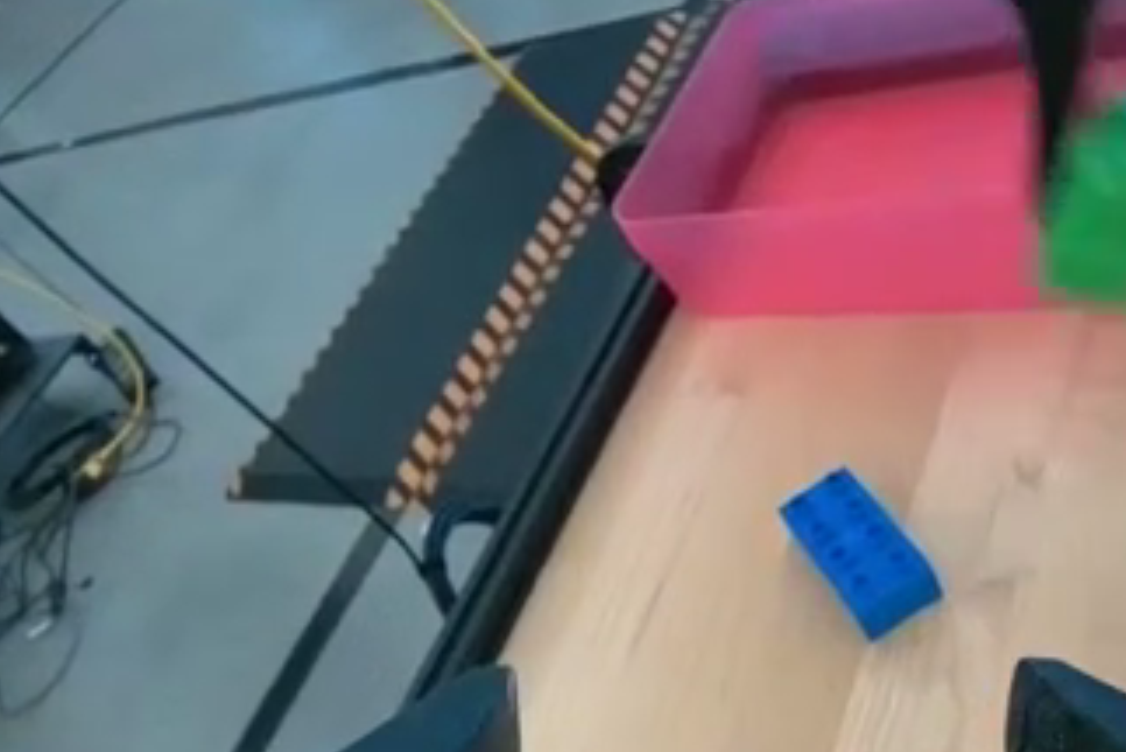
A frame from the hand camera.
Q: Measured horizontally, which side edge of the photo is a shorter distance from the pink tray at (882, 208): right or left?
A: Right
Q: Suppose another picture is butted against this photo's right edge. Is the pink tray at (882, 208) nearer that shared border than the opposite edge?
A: Yes
